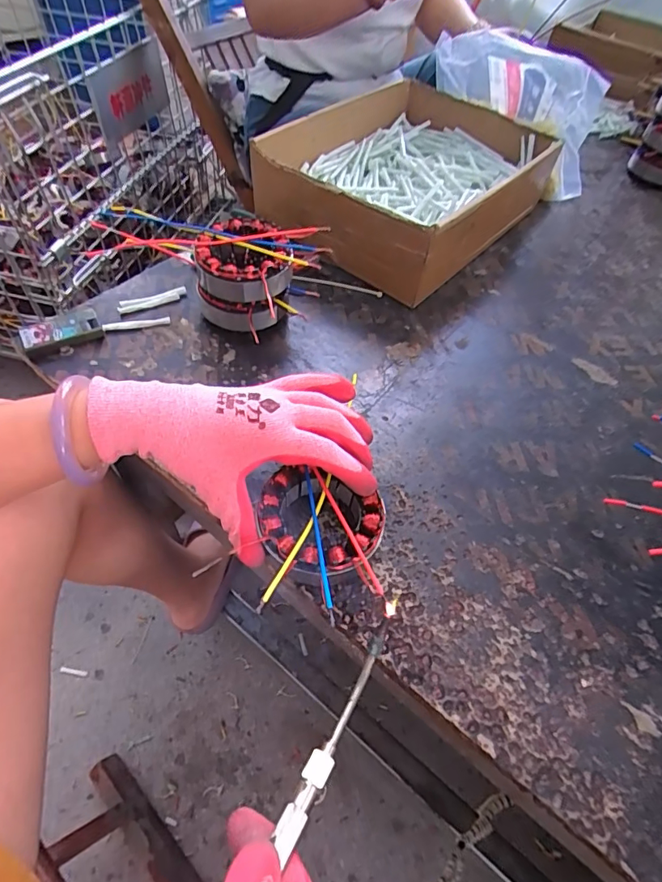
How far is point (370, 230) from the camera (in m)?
0.548
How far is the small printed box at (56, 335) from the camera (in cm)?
44.8
